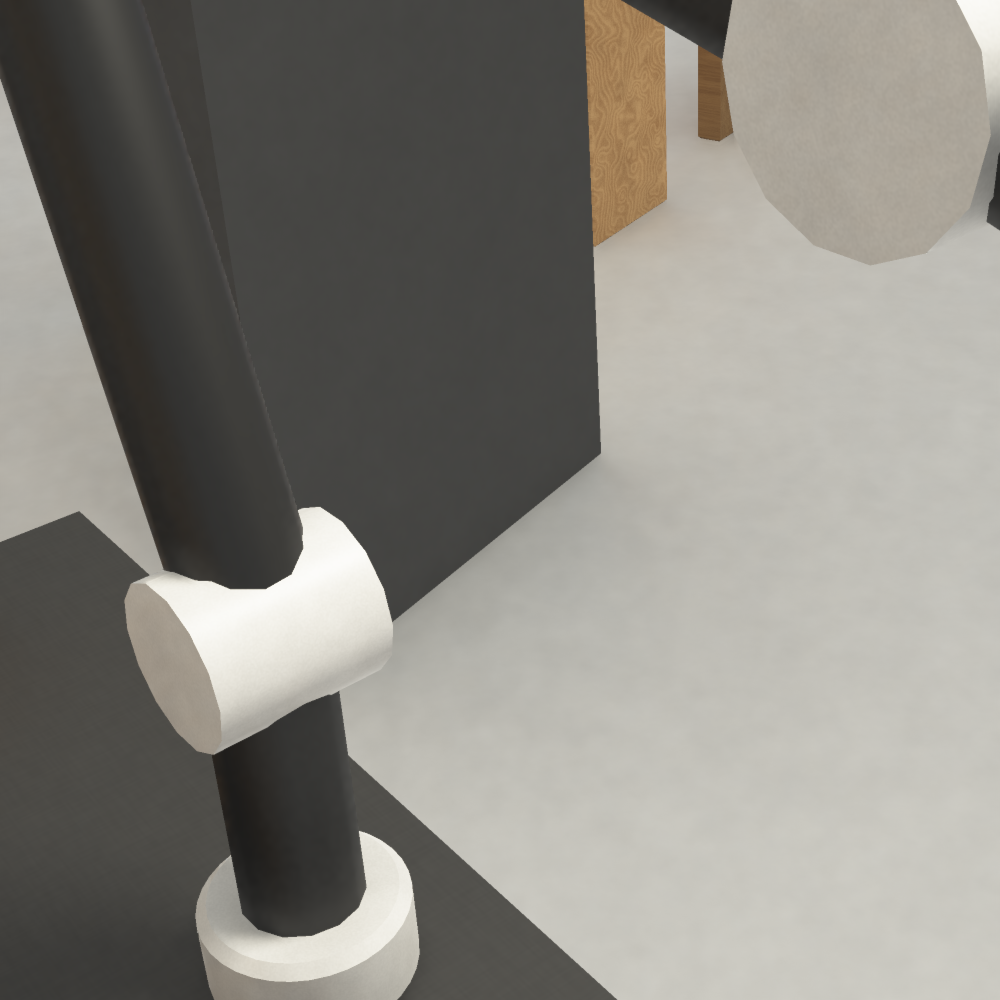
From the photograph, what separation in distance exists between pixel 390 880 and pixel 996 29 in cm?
40.0

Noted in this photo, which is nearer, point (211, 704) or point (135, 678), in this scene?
point (211, 704)

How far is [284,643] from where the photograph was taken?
0.501 meters

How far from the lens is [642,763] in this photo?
5.440 ft

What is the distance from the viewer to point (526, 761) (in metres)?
1.671

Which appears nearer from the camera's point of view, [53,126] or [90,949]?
[53,126]

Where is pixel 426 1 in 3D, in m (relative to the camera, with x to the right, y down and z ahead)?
(-0.070, -0.472, 1.648)

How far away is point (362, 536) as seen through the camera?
179.0 centimetres

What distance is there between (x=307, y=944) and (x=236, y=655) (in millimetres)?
122

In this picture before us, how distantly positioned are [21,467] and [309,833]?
177.6cm

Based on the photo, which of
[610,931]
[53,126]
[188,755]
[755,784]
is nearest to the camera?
[53,126]

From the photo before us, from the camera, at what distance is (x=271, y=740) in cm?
52.3

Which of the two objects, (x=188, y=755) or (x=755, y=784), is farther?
(x=755, y=784)

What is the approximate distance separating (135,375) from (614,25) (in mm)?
2220

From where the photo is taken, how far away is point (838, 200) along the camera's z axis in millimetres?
285

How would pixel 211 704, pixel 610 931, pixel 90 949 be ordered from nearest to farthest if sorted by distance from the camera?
1. pixel 211 704
2. pixel 90 949
3. pixel 610 931

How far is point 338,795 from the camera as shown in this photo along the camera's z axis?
1.797 ft

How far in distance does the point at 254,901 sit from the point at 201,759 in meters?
0.146

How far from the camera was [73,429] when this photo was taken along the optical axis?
7.564 feet

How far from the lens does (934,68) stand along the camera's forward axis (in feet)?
0.852

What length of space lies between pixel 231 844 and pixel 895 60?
0.372m

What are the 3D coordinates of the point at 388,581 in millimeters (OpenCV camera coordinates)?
(-118, 87, 1850)

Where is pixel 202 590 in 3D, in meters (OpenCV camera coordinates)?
(-0.085, 0.026, 0.498)
